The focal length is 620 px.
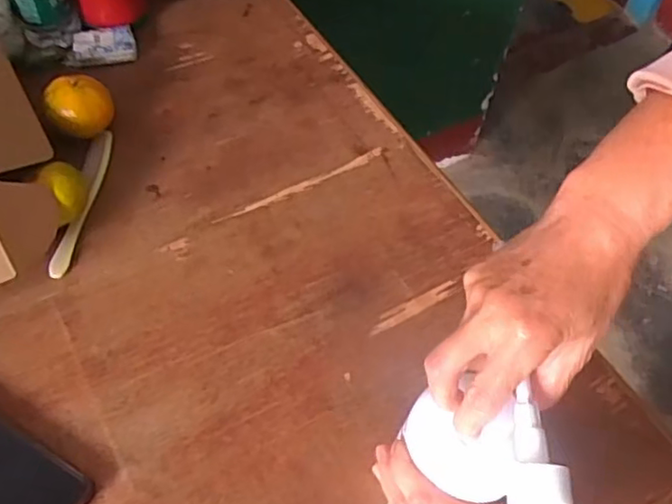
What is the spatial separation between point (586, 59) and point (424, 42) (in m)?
0.94

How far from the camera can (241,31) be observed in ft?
2.44

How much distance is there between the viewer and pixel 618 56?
6.369 ft

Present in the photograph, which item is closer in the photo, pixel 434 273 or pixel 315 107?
pixel 434 273

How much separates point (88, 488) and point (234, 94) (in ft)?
1.40

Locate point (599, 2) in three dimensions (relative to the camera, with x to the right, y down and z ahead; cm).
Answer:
(86.3, -81.9, 202.3)

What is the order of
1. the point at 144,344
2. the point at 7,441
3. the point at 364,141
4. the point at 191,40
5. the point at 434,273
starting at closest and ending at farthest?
the point at 7,441 → the point at 144,344 → the point at 434,273 → the point at 364,141 → the point at 191,40

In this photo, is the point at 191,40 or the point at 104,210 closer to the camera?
the point at 104,210

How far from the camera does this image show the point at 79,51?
0.69 m

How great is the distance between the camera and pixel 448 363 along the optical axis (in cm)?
31.9

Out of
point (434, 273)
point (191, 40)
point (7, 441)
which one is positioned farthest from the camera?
point (191, 40)

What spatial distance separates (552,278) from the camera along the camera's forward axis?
12.08 inches

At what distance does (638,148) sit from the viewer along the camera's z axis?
0.32 metres

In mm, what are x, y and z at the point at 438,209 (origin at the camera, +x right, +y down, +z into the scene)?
(102, -43, 615)

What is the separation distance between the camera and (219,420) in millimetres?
487

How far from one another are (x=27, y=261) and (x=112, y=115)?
0.571 ft

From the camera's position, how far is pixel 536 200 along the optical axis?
5.102ft

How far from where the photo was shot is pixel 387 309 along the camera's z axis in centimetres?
55.0

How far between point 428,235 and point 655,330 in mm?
931

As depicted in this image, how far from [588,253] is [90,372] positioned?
39.3cm

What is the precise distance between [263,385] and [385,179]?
24.9cm

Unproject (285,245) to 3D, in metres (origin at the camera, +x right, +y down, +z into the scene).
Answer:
(-0.047, -0.006, 0.582)
